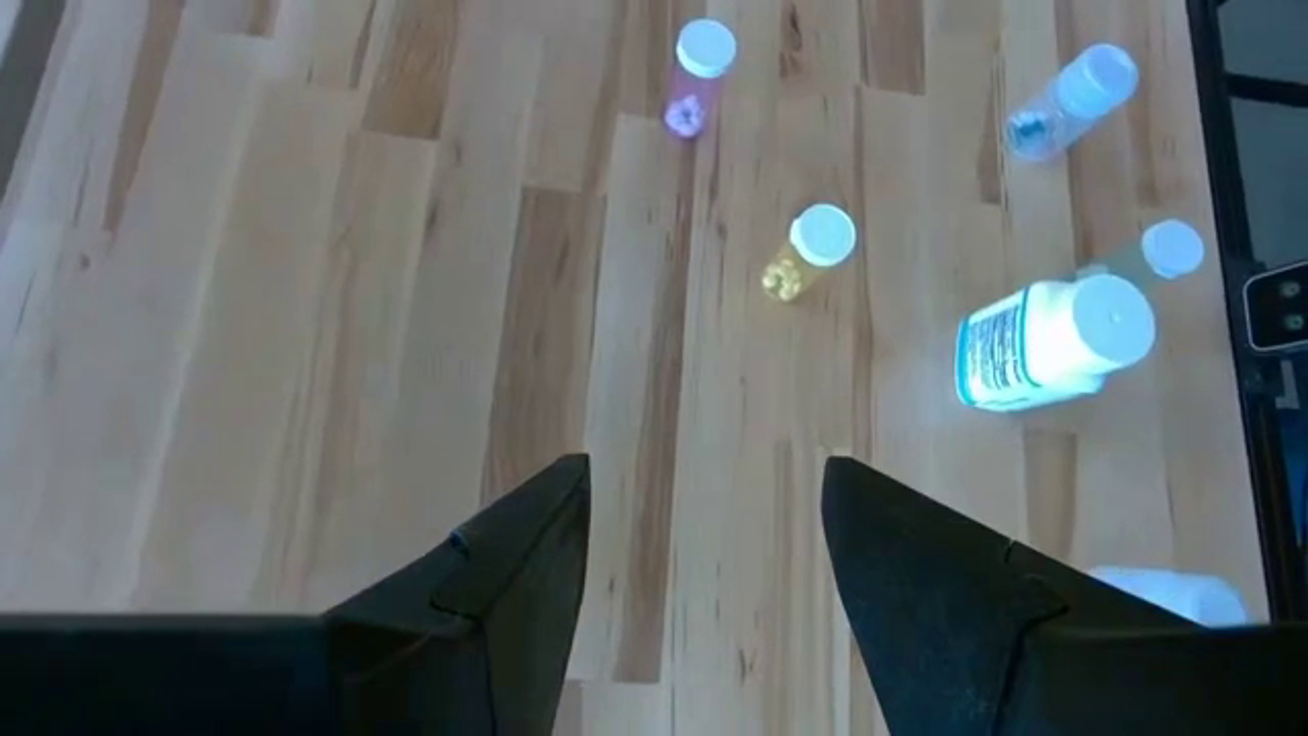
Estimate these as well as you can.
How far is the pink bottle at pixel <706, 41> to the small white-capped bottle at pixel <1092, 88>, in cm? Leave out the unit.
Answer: 19.3
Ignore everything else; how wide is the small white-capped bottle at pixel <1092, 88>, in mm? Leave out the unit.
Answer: 31
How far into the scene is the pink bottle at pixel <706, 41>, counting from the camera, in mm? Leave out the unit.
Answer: 298
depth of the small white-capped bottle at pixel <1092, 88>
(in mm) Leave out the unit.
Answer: 321
